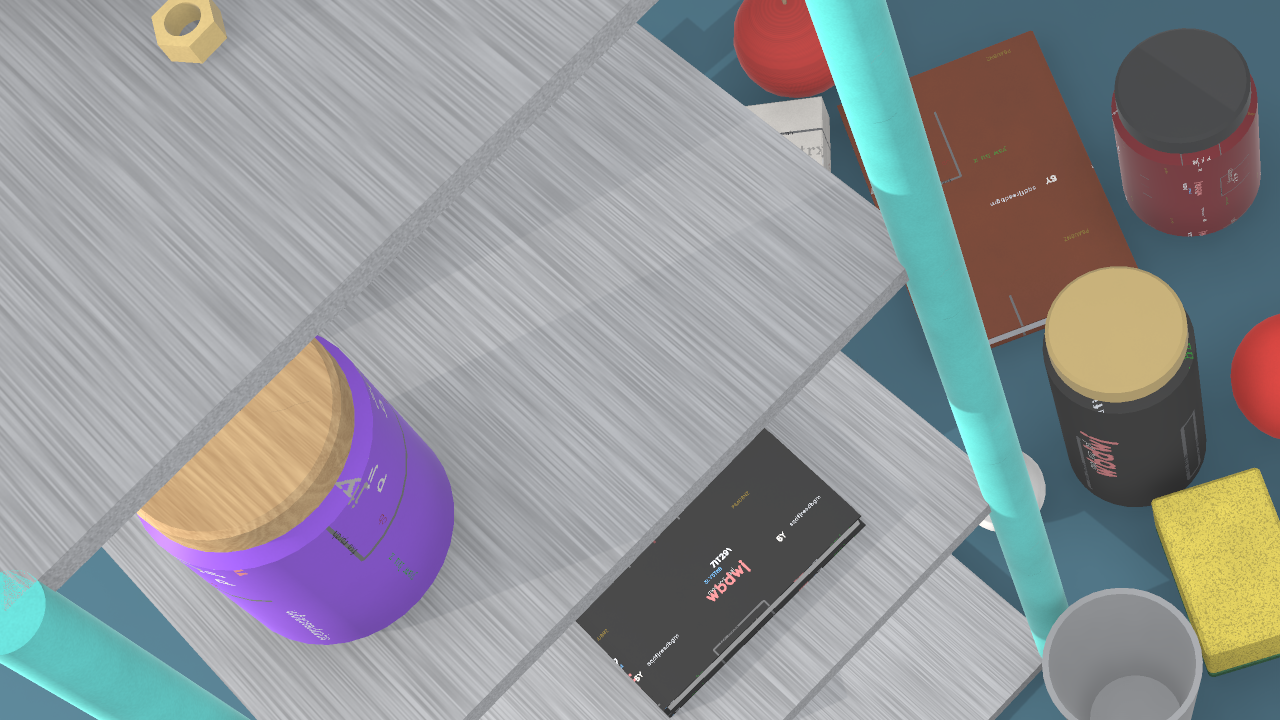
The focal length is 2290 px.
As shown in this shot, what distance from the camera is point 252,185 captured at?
57.4cm

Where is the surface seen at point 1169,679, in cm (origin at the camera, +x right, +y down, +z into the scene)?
(26.3, 15.9, 113.7)

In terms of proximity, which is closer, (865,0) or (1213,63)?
(865,0)

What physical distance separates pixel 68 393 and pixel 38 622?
0.193ft

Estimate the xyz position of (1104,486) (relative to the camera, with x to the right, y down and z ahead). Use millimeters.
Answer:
(239, 65, 1175)

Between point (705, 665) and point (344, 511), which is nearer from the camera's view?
point (344, 511)

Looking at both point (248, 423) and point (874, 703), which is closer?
point (248, 423)

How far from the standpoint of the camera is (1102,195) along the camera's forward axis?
126.1cm

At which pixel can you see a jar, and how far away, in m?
[1187, 132], 1.159 m

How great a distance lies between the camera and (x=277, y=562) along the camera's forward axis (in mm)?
694

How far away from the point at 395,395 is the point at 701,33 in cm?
63.6

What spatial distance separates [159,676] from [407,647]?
0.575ft

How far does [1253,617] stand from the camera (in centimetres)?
111.6

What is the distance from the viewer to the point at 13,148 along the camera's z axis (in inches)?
23.58

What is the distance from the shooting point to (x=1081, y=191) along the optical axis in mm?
1265

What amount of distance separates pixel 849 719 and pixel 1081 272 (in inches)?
10.86

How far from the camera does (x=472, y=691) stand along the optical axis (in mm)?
748

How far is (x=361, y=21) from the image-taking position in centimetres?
58.6

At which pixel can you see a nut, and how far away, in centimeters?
(195, 40), 58.7 centimeters
